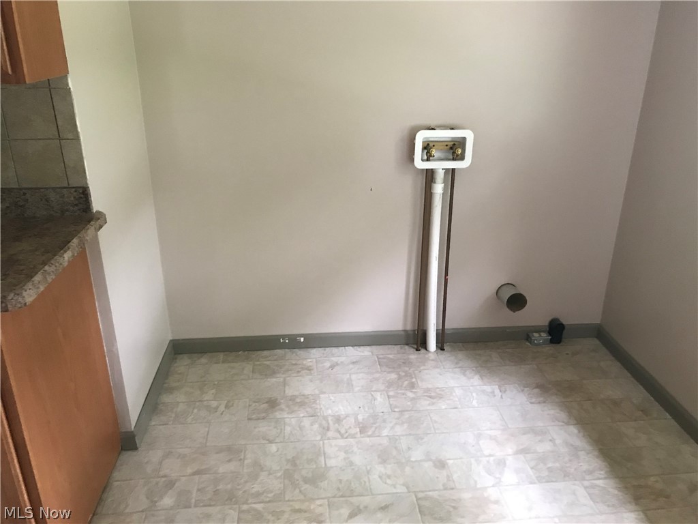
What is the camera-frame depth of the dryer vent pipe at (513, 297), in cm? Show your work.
Opposite edges: (500, 285), (523, 309)
True span across the line of sight ≈ 15.9 cm
Apparent span = √((523 − 500)² + (309 − 285)²) = 33 px
Focal length ≈ 560 px
Depth = focal length × true span ÷ apparent span = 560 × 15.9 ÷ 33 = 269.8 cm
